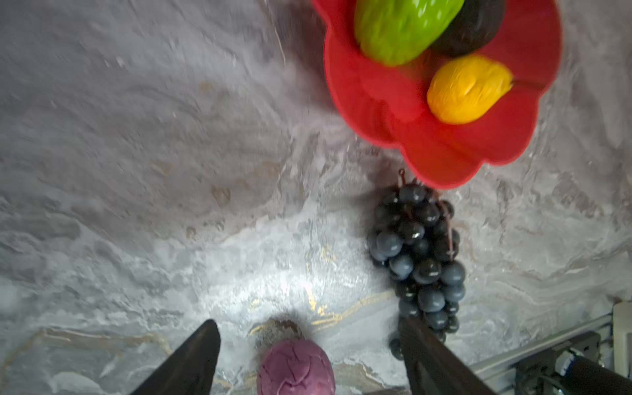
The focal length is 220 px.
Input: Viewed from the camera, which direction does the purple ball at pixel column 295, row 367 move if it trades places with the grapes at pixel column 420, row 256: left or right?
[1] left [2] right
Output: 2
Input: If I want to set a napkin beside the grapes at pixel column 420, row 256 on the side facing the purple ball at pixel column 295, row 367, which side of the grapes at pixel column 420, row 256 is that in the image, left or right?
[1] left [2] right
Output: 1
